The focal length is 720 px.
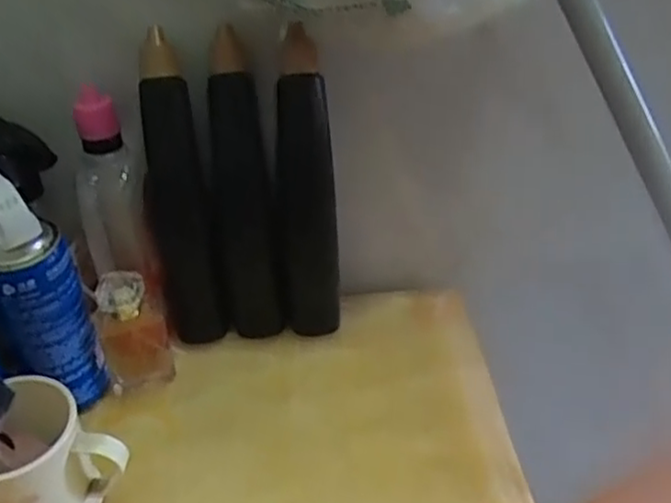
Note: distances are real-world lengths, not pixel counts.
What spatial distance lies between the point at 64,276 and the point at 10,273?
1.51 inches

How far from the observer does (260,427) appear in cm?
54.7

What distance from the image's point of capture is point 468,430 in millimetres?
571

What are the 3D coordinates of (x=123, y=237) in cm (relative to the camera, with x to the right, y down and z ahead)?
(-17.5, -1.2, 59.1)

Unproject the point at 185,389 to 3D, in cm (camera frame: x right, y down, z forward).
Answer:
(-12.4, 11.4, 59.0)

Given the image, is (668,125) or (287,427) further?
(668,125)

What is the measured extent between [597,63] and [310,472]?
1.147ft

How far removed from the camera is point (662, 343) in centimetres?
74.8

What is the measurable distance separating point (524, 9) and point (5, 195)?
0.368 meters

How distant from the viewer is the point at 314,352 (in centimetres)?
62.5

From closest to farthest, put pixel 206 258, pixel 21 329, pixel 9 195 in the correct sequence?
pixel 9 195 < pixel 21 329 < pixel 206 258

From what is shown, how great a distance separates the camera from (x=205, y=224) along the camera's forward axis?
1.913 ft

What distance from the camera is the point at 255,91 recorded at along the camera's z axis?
525mm

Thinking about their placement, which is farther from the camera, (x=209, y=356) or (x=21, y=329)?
(x=209, y=356)

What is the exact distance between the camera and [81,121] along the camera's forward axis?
0.538 meters

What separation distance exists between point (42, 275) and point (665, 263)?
1.830 ft

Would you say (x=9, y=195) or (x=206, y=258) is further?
(x=206, y=258)

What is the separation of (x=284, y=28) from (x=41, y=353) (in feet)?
0.990

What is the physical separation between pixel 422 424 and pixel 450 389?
1.96 inches

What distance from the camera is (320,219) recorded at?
58.2cm

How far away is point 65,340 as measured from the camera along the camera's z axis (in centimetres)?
53.0

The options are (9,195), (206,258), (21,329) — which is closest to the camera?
(9,195)

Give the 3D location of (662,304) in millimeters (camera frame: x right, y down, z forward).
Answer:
(328, 53, 719)
